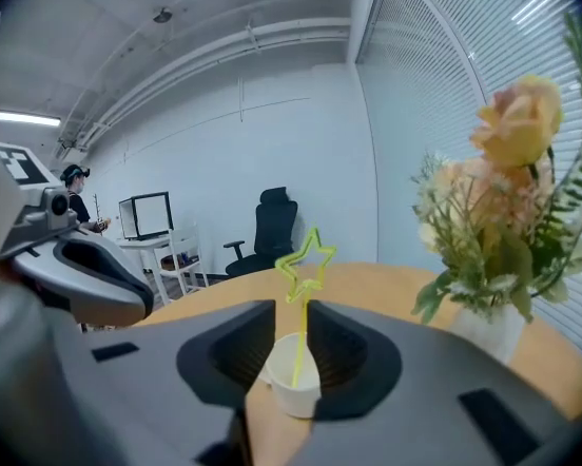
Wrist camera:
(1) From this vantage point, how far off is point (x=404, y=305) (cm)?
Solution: Around 33.1 cm.
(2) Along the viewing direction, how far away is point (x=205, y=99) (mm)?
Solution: Around 1565 mm.
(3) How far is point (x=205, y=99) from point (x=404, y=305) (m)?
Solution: Just about 2.741 m.
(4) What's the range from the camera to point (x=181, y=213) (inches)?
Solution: I'd say 76.8 in.
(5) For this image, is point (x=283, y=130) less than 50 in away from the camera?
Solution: no
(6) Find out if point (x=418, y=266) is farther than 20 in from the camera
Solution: yes
